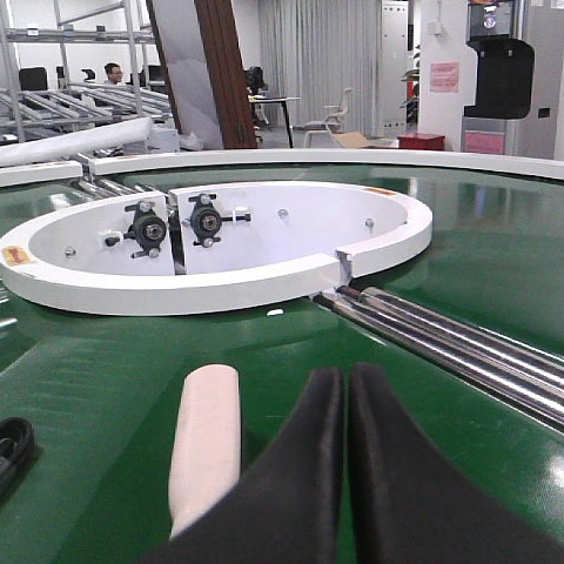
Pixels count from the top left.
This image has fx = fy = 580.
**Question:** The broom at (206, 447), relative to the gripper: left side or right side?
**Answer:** left

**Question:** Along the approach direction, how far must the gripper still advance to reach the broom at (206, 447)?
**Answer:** ~0.166 m

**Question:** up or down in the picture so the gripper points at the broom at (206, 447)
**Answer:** down

